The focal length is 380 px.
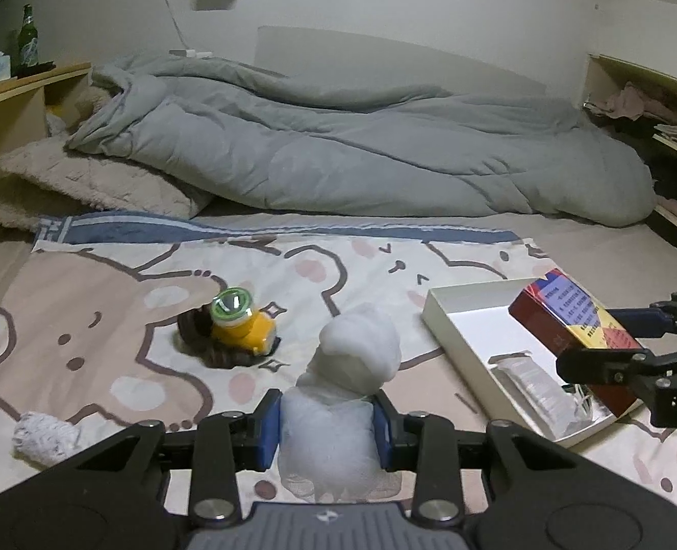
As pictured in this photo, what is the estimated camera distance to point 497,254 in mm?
707

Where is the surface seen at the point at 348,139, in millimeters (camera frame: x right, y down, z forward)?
(24, -314, 844)

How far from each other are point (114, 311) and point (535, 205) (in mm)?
1031

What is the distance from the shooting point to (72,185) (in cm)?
53.9

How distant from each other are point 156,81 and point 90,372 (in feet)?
1.95

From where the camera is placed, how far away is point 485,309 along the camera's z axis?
1.850ft

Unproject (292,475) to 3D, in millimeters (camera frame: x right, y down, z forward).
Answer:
(-15, 68, 117)

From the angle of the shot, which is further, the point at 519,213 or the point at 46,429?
the point at 519,213

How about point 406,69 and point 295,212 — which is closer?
point 295,212

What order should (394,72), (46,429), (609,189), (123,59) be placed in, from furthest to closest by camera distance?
(394,72) → (609,189) → (123,59) → (46,429)

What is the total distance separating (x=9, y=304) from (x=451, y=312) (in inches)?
24.95

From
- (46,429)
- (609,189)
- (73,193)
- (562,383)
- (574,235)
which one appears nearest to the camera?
(46,429)

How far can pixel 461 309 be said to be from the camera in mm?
550

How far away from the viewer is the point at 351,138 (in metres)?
0.85

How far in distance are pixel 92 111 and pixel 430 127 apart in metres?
0.81

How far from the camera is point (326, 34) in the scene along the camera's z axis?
1078 millimetres

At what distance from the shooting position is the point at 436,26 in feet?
3.70

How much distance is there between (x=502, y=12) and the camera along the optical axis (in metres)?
1.11

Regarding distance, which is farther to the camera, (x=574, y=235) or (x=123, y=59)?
(x=574, y=235)

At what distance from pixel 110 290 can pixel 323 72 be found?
1.00 meters

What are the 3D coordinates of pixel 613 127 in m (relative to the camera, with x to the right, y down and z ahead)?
(1.174, -0.661, 1.224)

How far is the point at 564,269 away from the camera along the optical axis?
74.4 cm

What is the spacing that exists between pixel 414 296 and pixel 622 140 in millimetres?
1374
